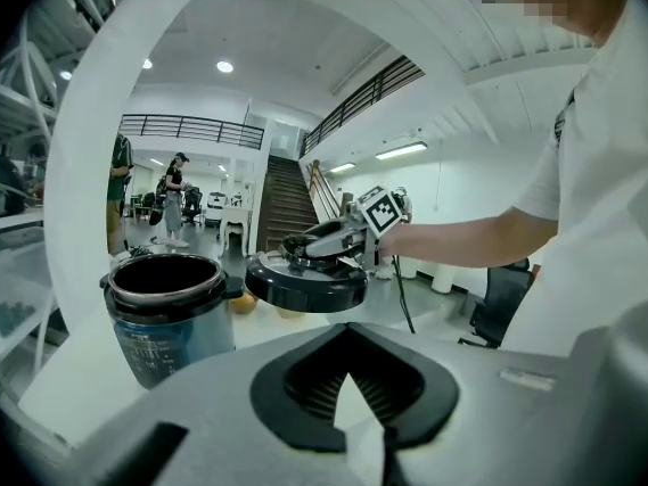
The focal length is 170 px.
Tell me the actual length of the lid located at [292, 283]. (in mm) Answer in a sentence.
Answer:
The real-world length of the lid located at [292, 283] comes to approximately 201 mm.
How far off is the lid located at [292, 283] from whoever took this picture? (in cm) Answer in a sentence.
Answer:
From the viewpoint of this photo, the lid located at [292, 283] is 25 cm away.
